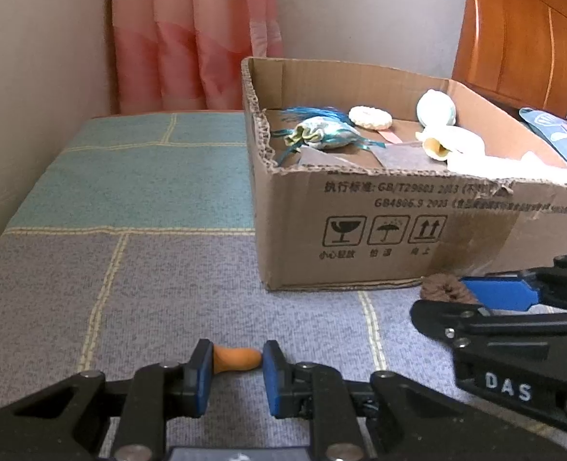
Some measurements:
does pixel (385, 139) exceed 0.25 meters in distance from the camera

yep

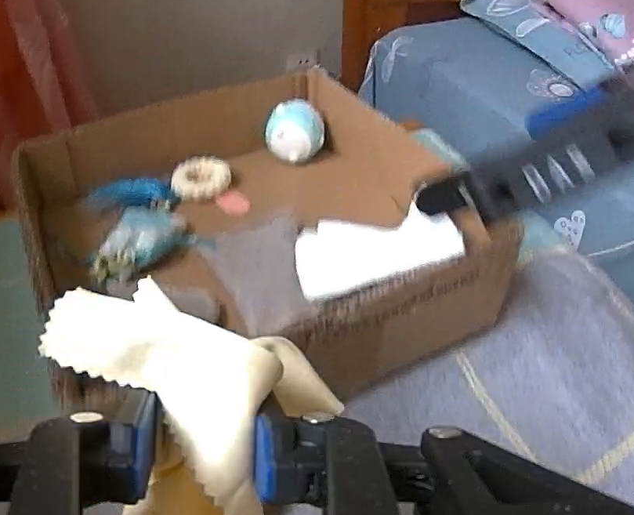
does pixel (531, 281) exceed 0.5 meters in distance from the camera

nope

